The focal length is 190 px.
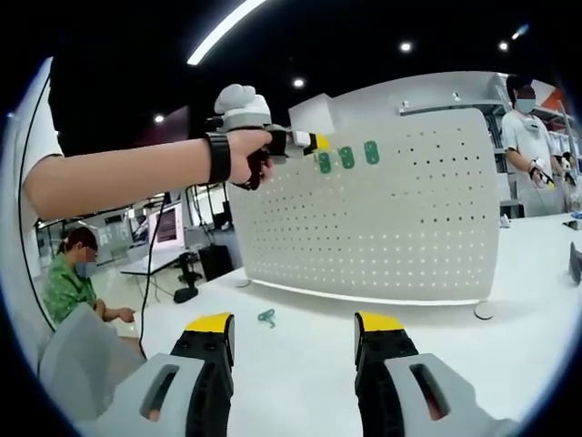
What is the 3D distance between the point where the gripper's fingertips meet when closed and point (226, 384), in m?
0.082

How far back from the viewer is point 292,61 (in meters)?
2.023

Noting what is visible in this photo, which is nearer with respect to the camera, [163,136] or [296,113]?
[163,136]

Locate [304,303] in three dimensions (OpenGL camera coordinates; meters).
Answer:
(0.025, -0.193, -0.446)

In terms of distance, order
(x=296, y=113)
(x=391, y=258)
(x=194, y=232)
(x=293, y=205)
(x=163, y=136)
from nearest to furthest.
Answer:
(x=391, y=258) → (x=293, y=205) → (x=163, y=136) → (x=296, y=113) → (x=194, y=232)

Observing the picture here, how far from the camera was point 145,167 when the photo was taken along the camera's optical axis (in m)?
0.146

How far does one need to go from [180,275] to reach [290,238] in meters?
3.540

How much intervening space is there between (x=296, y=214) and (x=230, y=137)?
28.3 centimetres

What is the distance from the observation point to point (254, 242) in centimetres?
58.6

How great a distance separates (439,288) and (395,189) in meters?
0.218

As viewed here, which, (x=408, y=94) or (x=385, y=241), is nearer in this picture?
(x=385, y=241)

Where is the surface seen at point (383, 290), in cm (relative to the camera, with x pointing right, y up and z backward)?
(19.2, -14.1, -36.6)

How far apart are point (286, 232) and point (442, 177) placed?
379 millimetres

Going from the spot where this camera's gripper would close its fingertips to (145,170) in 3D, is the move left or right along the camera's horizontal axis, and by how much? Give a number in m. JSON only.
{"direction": "left", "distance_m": 0.163}

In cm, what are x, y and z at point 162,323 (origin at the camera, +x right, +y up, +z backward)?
(-36.4, -27.2, -38.8)

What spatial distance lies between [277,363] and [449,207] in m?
0.396

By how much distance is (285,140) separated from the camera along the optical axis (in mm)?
257

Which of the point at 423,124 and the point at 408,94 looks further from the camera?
the point at 408,94

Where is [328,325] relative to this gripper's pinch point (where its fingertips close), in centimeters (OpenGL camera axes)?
(5.8, -14.4, -21.5)

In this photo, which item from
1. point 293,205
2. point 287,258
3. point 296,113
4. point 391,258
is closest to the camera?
point 391,258

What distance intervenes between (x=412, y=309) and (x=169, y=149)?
0.475 meters

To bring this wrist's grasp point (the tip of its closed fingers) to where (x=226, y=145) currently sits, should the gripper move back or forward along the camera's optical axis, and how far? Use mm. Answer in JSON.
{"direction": "forward", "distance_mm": 62}

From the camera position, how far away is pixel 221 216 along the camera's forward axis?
292.9 cm

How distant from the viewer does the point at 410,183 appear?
0.957 feet

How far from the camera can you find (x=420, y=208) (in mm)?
290

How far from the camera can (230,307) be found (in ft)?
1.559

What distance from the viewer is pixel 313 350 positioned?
0.279 meters
